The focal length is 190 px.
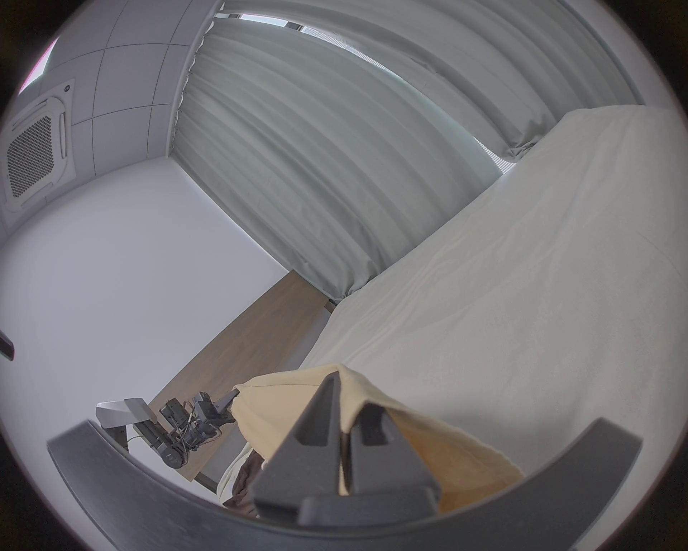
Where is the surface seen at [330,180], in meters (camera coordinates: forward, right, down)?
(1.029, -0.080, -0.564)

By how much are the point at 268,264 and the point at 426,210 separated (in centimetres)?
123.9

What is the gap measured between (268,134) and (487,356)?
150.4cm

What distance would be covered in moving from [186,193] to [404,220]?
1910 mm

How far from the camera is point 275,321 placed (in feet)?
3.846

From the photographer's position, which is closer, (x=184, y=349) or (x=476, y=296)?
(x=476, y=296)

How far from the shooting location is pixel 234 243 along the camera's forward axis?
1400 mm

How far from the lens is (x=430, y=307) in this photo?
0.485m

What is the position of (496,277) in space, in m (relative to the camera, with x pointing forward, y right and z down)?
(0.336, 0.334, 0.003)

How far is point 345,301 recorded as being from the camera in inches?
54.55

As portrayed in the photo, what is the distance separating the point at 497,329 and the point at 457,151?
867 millimetres

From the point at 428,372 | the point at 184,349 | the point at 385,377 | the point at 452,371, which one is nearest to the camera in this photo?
the point at 452,371

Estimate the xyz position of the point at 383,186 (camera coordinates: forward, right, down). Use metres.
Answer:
(0.943, 0.217, -0.487)

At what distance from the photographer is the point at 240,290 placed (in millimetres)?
1222

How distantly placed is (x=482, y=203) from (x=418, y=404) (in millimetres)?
802

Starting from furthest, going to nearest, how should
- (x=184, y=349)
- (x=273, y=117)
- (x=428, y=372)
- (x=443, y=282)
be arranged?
(x=273, y=117) → (x=184, y=349) → (x=443, y=282) → (x=428, y=372)

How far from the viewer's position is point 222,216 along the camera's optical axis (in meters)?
1.454

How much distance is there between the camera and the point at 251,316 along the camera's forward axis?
3.606 ft

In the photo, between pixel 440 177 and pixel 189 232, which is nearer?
pixel 440 177

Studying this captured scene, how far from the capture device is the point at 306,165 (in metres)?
1.046

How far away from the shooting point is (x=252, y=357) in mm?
956

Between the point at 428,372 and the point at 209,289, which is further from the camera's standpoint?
the point at 209,289

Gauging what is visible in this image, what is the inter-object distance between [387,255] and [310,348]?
2.620ft
